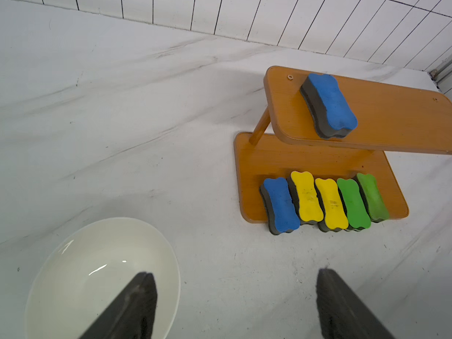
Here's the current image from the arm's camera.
Query: Teleop check — nudging the hand 8 cm forward, would it still be short of the white bowl @ x=92, y=262?
1: Yes
2: No
Result: 1: Yes
Query: left or right for the white bowl @ x=92, y=262
1: left
2: right
Result: 1: left
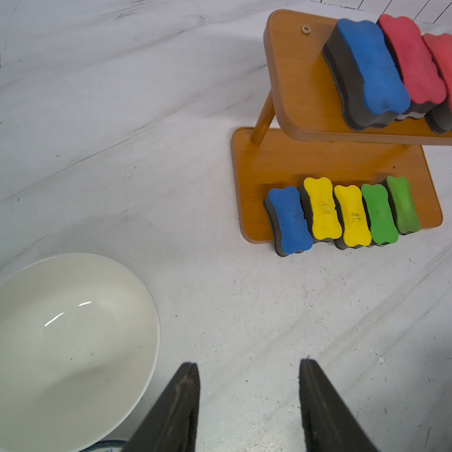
Query: Teleop check — nudging the hand 4 cm forward, would it still be short of the white bowl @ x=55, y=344?
1: No
2: Yes
Result: 2: Yes
Query: left or right for the white bowl
1: left
2: right
Result: 1: left
